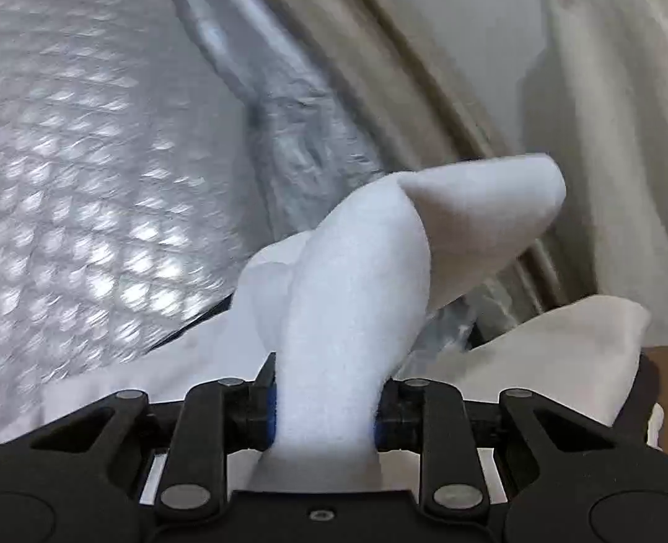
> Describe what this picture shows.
A black two-jawed gripper pinches a bunched white cloth in front of a shiny silver quilted sheet and some beige fabric.
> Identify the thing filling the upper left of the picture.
Shiny silver quilted sheet
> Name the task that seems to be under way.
Picking up a white cloth
> Let me know the depth of pixel x=245, y=17. (in mm) Number only.
932
> Any idea how far pixel x=90, y=83 is from pixel x=141, y=175 in mm? Number only.
233
